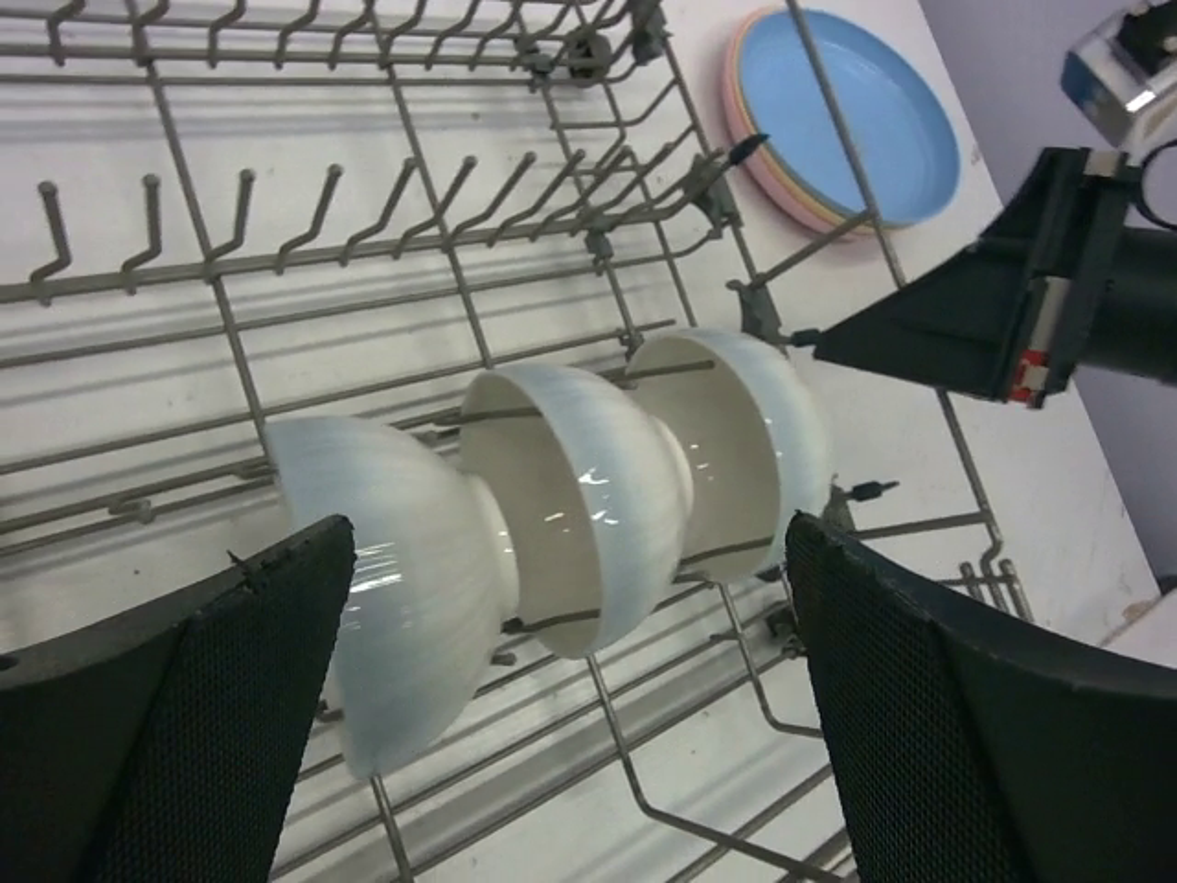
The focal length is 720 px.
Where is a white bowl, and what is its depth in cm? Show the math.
Pixel: (434, 587)
Edges: (373, 423), (444, 730)
Apparent size = sqrt((444 - 373)^2 + (730 - 423)^2) = 315 px
Real size ≈ 9.4 cm
Depth = focal length * real size / apparent size = 720 * 9.4 / 315 = 21.5 cm
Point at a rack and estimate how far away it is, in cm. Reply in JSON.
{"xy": [607, 46], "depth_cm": 43.6}
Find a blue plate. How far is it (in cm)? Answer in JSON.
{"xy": [902, 127], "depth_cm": 60.1}
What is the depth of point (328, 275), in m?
0.353
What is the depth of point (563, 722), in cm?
35.0
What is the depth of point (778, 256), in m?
0.521
